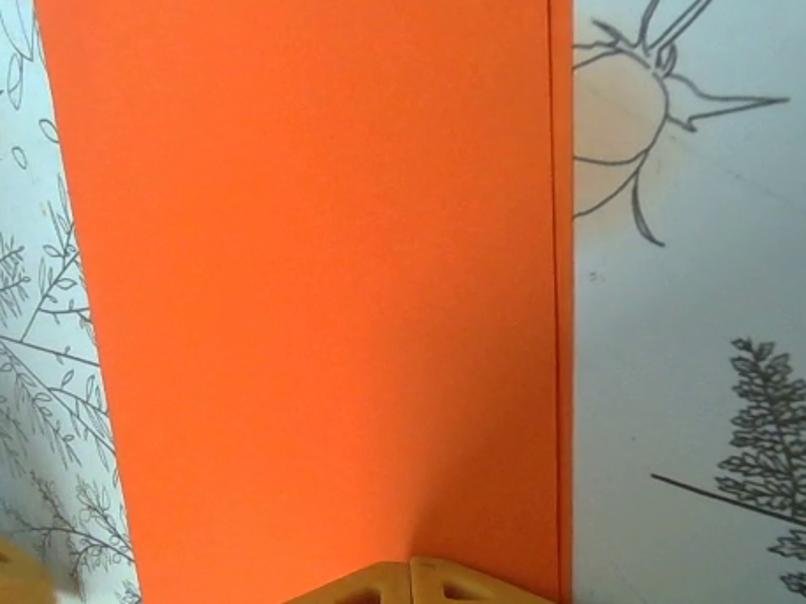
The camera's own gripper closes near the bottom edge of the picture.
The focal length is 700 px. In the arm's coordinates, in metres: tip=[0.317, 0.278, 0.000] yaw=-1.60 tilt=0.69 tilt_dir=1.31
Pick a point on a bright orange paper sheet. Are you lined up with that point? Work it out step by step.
Bright orange paper sheet: pixel (312, 113)
Spot straight below the gripper: (417, 595)
Offset right in the picture: about -0.016 m
Offset up in the picture: about 0.063 m
Picture right, in the arm's axes = (cos(yaw), sin(yaw)) = (cos(-1.60), sin(-1.60)) = (-0.029, -1.000)
Picture up, in the arm's axes = (-sin(yaw), cos(yaw)) = (1.000, -0.029)
Move = offset right * picture right + offset up * picture up = -0.016 * (-0.029, -1.000) + 0.063 * (1.000, -0.029) = (0.063, 0.014) m
Target = tip + move = (0.317, 0.278) + (0.063, 0.014) = (0.380, 0.292) m
Length of the move = sqrt(0.063^2 + 0.014^2) = 0.065 m
Lined up (within 0.02 m)? 0.065 >= 0.02, so no
